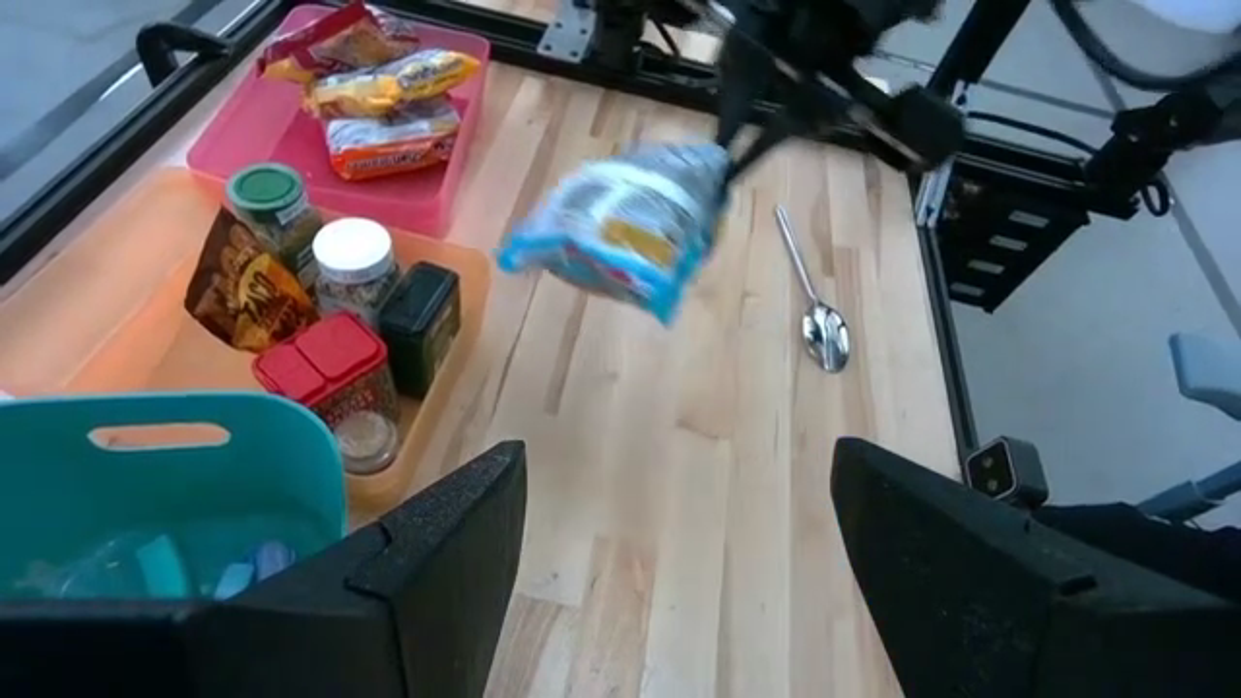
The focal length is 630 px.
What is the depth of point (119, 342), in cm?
43.1
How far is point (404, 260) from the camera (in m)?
0.449
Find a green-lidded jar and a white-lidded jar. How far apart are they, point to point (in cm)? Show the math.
Green-lidded jar: pixel (268, 200), depth ≈ 39.1 cm
White-lidded jar: pixel (355, 258), depth ≈ 37.5 cm
Offset in the image plane ≈ 7.3 cm
Depth offset = 39.1 - 37.5 = 1.6 cm
Total distance = √(offset in the image plane² + depth offset²) = √(7.3² + 1.6²) = 7.5 cm
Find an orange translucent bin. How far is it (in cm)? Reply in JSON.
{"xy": [158, 351], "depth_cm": 43.4}
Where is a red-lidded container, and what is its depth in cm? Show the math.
Position in the image: (324, 367)
Opposite edges: (312, 327), (334, 427)
Size in pixels = √((334 - 312)² + (427 - 327)²) = 102 px
Real size ≈ 6.1 cm
Depth = focal length · real size / size in pixels = 630 · 6.1 / 102 = 37.7 cm
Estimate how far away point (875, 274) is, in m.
0.613
